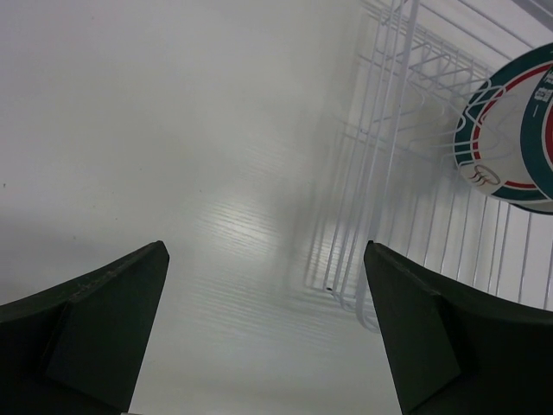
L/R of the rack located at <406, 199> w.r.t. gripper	right
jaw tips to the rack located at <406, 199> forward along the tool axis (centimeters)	21.5
